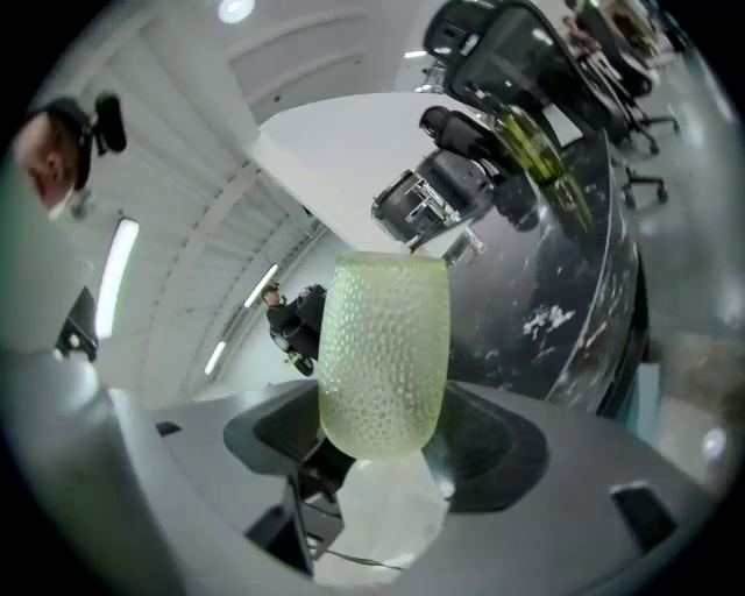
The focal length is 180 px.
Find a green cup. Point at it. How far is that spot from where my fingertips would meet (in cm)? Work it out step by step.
Where the fingertips would meet: pixel (364, 378), depth ≈ 10.7 cm
Green cup: pixel (384, 349), depth ≈ 6.8 cm
Forward = object depth − fingertip depth = 6.8 − 10.7 = -3.9 cm
Right of the fingertips ≈ 1.1 cm
Down from the fingertips ≈ -3.1 cm
Total distance = √(forward² + right² + down²) = √((-3.9)² + 1.1² + (-3.1)²) = 5.1 cm
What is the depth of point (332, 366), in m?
0.073
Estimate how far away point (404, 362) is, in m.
0.068
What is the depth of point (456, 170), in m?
1.662
